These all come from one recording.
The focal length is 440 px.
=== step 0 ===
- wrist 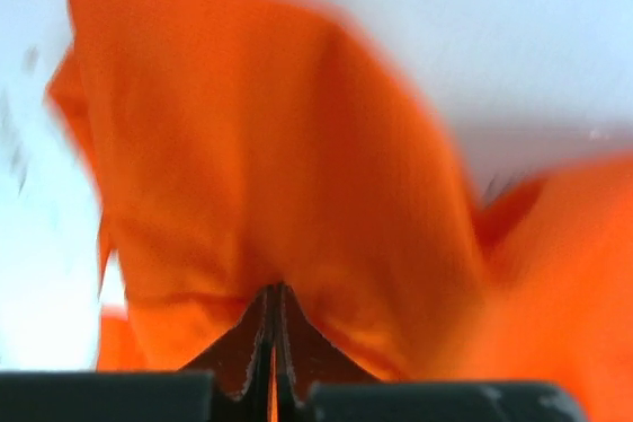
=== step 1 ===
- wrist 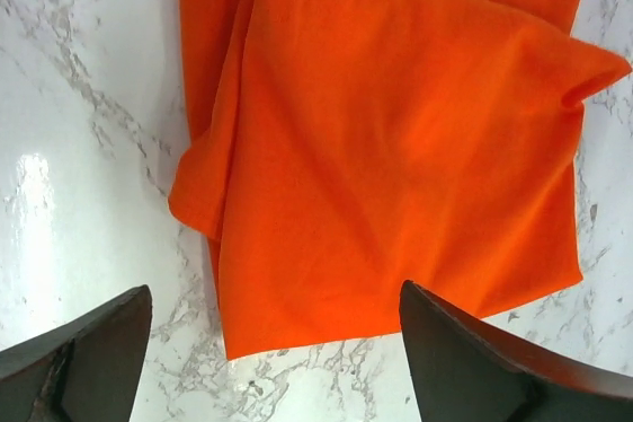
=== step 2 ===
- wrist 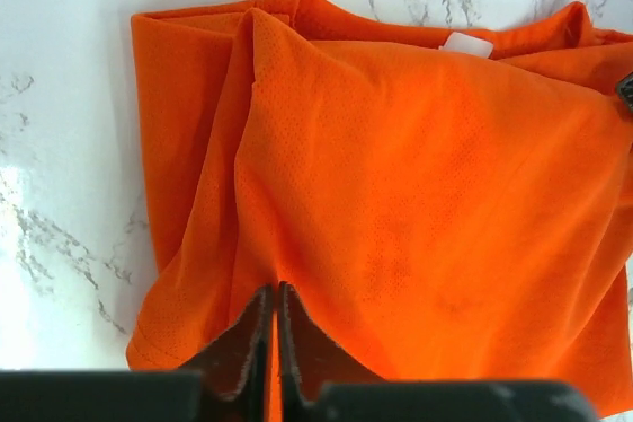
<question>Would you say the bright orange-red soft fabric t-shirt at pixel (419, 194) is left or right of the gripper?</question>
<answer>right</answer>
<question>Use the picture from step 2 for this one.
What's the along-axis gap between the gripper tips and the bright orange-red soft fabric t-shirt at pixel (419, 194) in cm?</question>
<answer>3.3</answer>
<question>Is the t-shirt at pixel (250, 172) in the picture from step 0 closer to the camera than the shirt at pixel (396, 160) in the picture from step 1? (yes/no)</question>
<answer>yes</answer>
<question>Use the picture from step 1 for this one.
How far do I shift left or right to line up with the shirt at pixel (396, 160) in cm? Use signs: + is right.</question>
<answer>6.1</answer>
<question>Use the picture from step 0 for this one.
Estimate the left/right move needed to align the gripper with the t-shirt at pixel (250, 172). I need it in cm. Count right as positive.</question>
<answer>-0.7</answer>
